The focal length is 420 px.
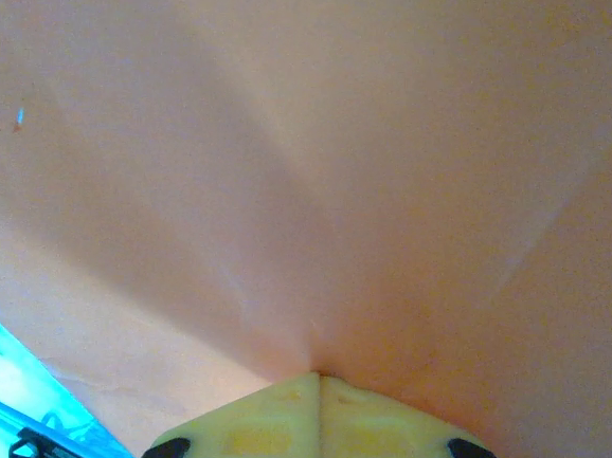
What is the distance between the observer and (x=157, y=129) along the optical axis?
7.2cm

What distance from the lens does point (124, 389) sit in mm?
130

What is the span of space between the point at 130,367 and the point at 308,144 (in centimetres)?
9.7

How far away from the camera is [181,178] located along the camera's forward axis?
0.08 metres

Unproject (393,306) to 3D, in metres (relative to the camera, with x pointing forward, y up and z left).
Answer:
(0.067, -0.013, -0.014)

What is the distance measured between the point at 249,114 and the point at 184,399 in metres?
0.09

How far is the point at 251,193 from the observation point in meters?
0.07

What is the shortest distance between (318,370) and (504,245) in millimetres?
54

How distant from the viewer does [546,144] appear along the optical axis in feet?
0.15

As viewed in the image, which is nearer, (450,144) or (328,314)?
(450,144)

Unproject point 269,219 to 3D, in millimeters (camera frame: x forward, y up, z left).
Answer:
(71, 2, 6)

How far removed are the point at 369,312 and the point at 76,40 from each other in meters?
0.07

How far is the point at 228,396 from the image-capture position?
0.11m

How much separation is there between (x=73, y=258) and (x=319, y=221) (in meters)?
0.08

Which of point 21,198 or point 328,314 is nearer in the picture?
point 328,314

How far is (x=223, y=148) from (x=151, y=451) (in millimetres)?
47

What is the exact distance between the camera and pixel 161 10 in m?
0.06

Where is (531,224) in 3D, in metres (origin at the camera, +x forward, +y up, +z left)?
(0.053, 0.001, -0.029)

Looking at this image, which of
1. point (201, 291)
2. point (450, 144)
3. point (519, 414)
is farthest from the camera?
point (201, 291)

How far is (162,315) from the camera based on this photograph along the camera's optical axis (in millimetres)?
106

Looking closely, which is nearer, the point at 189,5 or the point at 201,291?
the point at 189,5

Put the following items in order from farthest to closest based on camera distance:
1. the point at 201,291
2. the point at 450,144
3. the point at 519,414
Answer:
1. the point at 201,291
2. the point at 519,414
3. the point at 450,144

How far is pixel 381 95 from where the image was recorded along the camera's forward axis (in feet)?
0.17
